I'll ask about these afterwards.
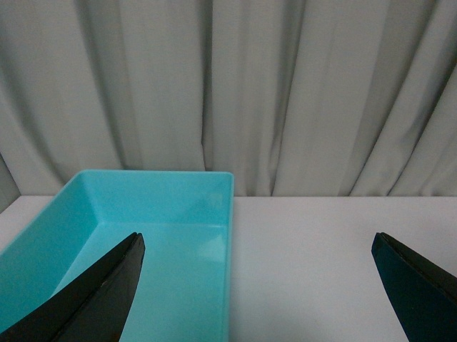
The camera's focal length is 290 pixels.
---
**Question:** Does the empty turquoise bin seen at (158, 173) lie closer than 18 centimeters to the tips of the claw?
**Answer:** no

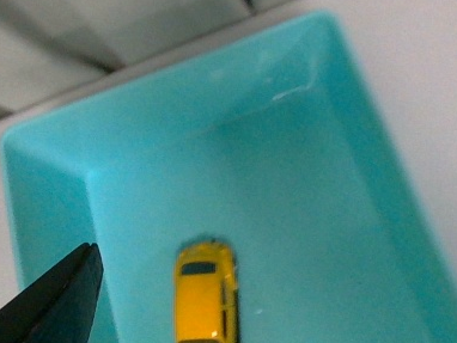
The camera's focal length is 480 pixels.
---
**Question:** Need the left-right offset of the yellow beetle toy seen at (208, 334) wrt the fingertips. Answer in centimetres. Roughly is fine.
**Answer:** 3 centimeters to the left

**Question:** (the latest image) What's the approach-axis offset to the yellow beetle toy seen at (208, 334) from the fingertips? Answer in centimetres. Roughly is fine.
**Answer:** 13 centimeters

